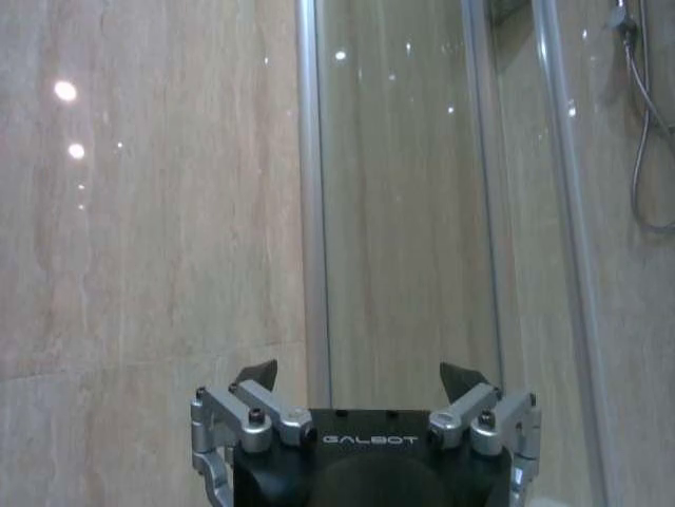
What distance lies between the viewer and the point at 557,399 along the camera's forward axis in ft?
3.488

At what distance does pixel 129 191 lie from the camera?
0.527 m

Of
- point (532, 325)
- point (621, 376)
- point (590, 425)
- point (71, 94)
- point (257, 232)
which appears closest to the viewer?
point (590, 425)

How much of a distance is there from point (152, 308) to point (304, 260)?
0.897 ft

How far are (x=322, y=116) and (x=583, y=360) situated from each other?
0.540 metres

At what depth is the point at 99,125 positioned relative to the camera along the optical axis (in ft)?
1.684

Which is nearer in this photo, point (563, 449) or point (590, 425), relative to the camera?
point (590, 425)

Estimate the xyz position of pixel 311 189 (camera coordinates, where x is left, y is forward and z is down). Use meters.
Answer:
(0.059, 0.692, -0.103)

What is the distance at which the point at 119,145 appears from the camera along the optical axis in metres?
0.525

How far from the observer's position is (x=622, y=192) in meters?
0.955

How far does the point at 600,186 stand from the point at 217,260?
1063 millimetres

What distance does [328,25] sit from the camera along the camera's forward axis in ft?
2.306

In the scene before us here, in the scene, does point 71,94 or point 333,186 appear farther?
point 333,186

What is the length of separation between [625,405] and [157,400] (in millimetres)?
1145

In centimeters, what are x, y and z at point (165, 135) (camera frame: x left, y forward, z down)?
(28.9, 56.4, -15.1)

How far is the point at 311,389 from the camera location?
656mm

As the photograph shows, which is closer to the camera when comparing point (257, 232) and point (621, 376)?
point (257, 232)

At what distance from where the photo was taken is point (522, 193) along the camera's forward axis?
1174 millimetres

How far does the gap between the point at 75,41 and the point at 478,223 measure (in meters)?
0.604

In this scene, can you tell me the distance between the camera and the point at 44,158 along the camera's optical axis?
0.473 meters

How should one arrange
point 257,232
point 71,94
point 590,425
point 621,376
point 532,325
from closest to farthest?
1. point 590,425
2. point 71,94
3. point 257,232
4. point 621,376
5. point 532,325

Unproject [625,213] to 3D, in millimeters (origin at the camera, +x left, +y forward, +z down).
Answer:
(-792, 948, -92)

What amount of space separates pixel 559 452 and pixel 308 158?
101.3cm
